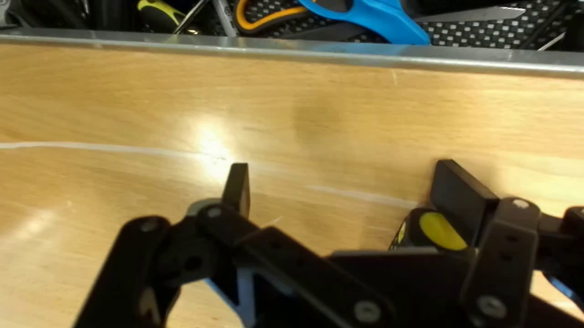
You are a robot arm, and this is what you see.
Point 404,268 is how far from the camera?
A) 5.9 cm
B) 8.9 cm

B) 8.9 cm

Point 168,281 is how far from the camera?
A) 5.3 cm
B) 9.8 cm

B) 9.8 cm

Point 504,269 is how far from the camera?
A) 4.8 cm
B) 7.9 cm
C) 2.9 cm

B) 7.9 cm

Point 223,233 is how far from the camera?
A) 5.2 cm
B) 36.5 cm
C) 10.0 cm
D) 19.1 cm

C) 10.0 cm

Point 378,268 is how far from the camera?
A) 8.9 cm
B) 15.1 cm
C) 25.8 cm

A) 8.9 cm

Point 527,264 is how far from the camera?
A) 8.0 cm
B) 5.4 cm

A) 8.0 cm

